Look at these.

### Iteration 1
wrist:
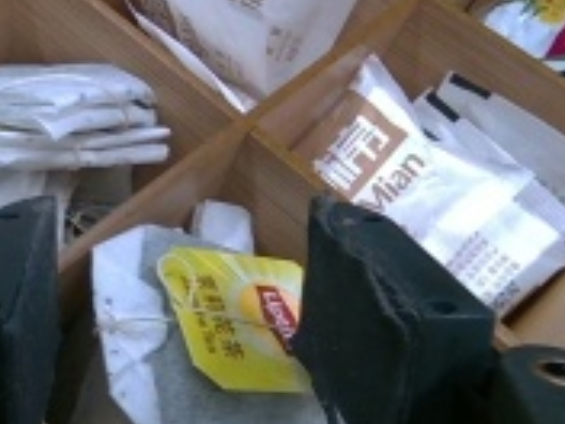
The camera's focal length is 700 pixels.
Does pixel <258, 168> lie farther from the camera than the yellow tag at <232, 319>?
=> yes
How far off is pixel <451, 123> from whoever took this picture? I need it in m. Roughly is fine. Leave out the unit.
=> 0.19
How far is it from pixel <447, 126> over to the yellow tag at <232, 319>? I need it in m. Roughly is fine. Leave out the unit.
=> 0.10

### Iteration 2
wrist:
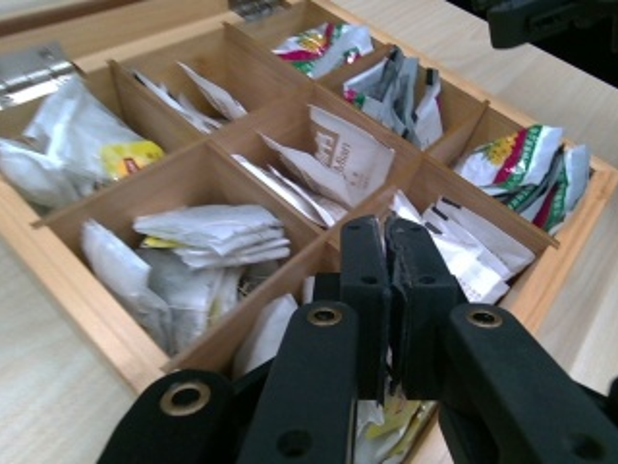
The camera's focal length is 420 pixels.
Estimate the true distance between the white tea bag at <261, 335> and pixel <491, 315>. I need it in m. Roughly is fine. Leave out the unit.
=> 0.09
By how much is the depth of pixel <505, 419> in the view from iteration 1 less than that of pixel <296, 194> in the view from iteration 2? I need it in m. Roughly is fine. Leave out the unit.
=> 0.12

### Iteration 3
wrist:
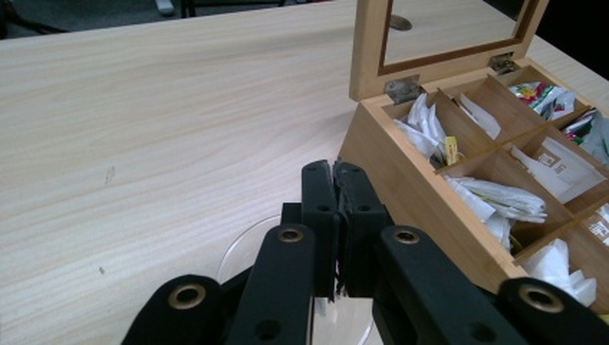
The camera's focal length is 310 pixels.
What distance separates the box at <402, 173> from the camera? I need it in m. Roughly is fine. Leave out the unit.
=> 0.23
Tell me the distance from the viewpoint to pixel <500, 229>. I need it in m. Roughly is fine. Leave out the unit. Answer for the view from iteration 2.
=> 0.18
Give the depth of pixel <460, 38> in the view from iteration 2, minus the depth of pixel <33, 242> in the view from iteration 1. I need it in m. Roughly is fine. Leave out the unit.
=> 0.34
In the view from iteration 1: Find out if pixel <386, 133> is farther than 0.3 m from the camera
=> no
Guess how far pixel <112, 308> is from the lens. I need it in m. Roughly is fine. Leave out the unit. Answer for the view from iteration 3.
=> 0.20
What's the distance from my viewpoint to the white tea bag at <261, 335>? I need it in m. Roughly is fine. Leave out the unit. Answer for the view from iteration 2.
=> 0.14
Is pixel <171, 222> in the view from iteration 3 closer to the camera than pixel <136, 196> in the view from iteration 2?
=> no
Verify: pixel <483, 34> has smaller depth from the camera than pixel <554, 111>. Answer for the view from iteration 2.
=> no
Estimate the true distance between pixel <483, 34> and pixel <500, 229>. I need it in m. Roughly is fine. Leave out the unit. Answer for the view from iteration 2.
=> 0.35
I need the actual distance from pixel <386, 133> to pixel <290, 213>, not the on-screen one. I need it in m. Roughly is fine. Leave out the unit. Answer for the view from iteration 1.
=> 0.04
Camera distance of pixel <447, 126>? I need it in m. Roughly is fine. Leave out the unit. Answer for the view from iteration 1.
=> 0.19
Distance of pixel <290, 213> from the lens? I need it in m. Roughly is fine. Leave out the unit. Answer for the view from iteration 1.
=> 0.14
